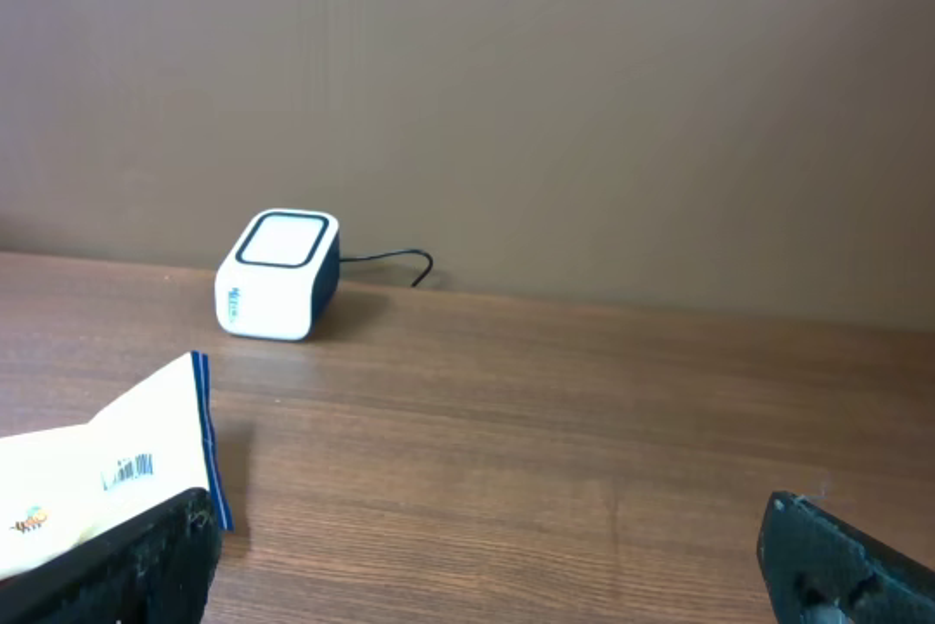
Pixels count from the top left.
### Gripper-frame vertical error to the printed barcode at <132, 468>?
Down by 13.9 cm

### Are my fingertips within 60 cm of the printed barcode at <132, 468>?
Yes

